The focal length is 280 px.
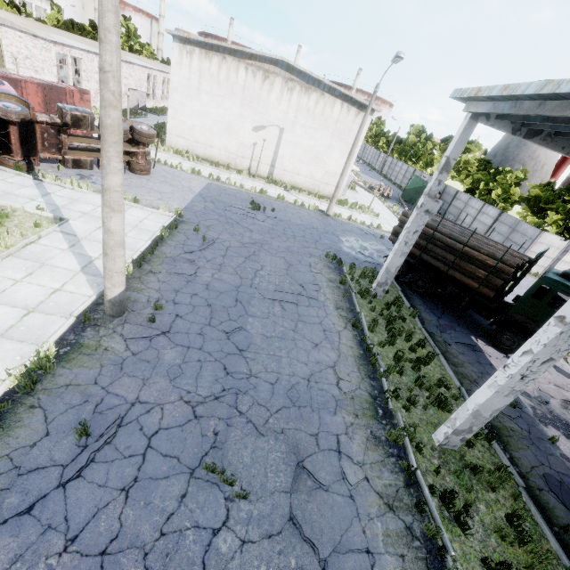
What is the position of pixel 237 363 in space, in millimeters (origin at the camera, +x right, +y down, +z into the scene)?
(-1317, 2178, 7875)

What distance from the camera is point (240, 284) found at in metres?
11.1

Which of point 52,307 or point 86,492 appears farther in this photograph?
point 52,307

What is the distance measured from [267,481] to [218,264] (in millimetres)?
8218

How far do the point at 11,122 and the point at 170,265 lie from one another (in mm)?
10206

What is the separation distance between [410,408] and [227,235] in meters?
10.8

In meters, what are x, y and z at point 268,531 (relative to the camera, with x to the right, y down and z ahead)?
(-0.29, 4.34, 5.02)

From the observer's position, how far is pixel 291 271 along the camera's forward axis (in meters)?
13.2

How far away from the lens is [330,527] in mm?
5312

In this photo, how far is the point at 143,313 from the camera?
330 inches

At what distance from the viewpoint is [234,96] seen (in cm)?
2308

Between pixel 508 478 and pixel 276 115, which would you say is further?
pixel 276 115

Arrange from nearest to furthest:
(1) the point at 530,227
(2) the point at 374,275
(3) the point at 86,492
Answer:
(3) the point at 86,492, (2) the point at 374,275, (1) the point at 530,227

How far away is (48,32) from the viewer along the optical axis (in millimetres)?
24812

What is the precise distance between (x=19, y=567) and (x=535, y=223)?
37.1m

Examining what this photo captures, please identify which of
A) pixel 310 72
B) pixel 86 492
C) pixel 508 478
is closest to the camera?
pixel 86 492

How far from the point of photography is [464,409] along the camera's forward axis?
701 cm

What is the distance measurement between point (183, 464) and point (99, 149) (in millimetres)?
18168

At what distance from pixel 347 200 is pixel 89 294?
935 inches

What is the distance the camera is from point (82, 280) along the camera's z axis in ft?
28.7

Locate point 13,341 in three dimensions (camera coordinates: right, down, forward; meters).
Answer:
(-6.21, 1.29, 6.52)

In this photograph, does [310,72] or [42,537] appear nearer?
[42,537]

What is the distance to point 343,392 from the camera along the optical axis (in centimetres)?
814
